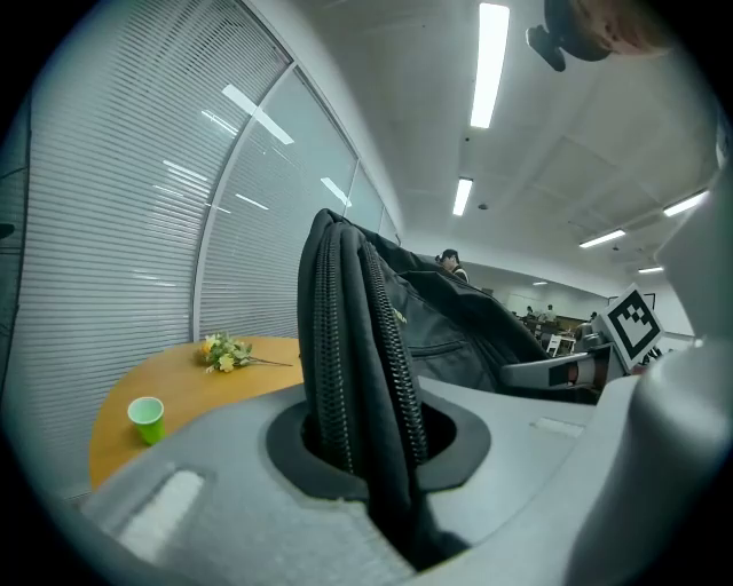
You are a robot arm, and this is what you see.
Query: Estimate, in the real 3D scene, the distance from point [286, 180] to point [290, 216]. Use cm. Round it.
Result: My estimate is 23 cm.
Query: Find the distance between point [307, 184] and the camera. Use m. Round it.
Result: It's about 1.06 m away.
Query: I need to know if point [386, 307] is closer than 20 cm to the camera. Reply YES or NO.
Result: YES
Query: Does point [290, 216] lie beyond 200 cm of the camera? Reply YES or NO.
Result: NO
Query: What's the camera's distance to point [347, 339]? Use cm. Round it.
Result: Around 8 cm.
